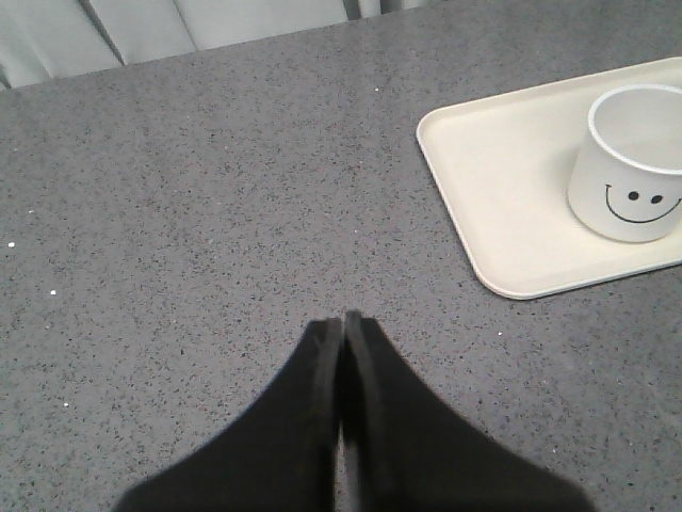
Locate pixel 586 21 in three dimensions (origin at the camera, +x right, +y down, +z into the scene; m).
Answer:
(0.279, -0.239, 0.600)

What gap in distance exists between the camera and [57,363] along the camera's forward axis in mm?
411

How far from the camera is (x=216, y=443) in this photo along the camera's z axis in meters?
0.070

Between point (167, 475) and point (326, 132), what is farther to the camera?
point (326, 132)

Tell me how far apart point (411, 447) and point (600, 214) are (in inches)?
15.44

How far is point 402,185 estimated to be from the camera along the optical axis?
483 millimetres

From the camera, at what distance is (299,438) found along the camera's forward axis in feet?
0.234

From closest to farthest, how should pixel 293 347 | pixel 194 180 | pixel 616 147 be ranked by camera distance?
1. pixel 293 347
2. pixel 616 147
3. pixel 194 180

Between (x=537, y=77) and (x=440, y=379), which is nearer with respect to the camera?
(x=440, y=379)

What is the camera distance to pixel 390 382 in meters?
0.090

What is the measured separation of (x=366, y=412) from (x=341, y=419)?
0.085 feet

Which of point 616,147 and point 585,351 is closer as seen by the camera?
point 585,351

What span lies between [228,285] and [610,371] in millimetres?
293

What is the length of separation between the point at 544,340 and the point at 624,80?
307 millimetres

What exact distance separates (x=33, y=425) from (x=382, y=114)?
407mm

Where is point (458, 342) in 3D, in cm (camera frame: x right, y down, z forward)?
(8.6, 8.1, 38.5)

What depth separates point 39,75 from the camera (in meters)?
0.637

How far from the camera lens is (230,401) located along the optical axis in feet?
1.237

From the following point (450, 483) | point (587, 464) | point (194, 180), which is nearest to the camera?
point (450, 483)

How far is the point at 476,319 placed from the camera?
395 mm

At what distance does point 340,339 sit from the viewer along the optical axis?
0.369 ft

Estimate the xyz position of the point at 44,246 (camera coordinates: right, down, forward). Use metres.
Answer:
(-0.273, 0.013, 0.484)

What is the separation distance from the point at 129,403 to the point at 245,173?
0.232 m
